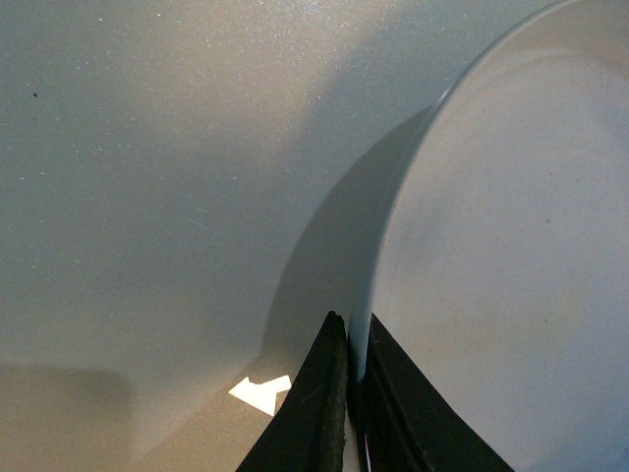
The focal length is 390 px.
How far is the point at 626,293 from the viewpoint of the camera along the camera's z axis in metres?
0.14

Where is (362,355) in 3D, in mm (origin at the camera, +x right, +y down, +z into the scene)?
(10, 24, 83)

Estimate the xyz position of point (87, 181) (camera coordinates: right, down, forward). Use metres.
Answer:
(-0.059, -0.016, 0.101)

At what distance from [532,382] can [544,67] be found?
0.335 ft

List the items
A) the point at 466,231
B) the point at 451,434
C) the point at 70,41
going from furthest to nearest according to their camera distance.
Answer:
the point at 466,231, the point at 70,41, the point at 451,434

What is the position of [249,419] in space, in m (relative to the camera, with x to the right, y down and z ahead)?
(-0.020, 0.054, 0.118)

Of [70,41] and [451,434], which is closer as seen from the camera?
[451,434]

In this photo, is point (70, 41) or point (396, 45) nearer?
point (70, 41)

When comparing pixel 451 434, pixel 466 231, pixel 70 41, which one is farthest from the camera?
pixel 466 231

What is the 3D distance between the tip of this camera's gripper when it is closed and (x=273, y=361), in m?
0.03

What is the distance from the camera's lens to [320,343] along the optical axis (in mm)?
86

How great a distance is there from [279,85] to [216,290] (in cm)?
6.2

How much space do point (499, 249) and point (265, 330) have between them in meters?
0.08

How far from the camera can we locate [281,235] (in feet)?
0.38

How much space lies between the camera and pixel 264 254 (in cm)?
11.5

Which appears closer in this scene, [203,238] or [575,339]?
[203,238]

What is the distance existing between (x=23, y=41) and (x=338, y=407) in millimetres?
112

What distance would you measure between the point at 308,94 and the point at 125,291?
0.249ft

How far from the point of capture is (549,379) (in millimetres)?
135

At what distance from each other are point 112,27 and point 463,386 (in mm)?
142

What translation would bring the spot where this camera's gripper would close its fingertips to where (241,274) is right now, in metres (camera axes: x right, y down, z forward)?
(-0.030, -0.012, 0.012)

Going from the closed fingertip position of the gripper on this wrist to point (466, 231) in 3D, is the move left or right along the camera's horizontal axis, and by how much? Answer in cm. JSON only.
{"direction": "right", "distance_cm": 3.7}

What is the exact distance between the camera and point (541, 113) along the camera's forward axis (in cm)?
12.5

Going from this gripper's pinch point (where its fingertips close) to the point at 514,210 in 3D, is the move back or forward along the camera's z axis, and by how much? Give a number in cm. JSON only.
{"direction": "forward", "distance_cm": 2.3}

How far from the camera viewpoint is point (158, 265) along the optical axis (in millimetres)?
108

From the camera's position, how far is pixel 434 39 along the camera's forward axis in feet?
0.42

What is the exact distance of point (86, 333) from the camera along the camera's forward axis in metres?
0.10
